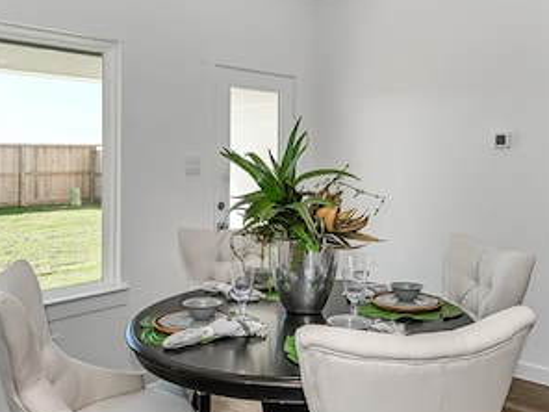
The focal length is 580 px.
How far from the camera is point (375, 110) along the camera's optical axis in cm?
442

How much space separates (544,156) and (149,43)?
99.3 inches

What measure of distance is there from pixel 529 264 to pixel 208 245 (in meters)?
1.55

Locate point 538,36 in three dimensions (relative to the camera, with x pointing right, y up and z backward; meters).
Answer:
(1.62, 1.04, -3.54)

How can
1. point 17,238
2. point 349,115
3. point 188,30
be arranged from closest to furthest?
point 17,238 → point 188,30 → point 349,115

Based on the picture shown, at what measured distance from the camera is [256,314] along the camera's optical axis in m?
2.24

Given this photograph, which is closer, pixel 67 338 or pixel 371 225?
pixel 67 338

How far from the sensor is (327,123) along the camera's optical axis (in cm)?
472

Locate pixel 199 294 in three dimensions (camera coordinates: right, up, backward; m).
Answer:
(-0.33, -0.39, -2.56)

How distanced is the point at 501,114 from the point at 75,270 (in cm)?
281

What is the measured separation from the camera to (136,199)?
3572 millimetres

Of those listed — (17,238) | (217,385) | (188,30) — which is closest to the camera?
(217,385)

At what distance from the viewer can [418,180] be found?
4.17 metres

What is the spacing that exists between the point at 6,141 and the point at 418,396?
2.68 m

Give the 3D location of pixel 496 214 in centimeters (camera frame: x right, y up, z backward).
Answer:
(145, -5, -377)

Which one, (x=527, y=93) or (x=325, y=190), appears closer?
(x=325, y=190)

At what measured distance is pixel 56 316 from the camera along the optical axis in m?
3.20

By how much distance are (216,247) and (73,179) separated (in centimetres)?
100

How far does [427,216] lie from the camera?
4.12 meters

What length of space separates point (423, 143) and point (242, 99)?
4.42 ft

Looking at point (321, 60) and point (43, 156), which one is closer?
point (43, 156)

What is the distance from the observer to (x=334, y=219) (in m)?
2.07

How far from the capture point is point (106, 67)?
3.50m
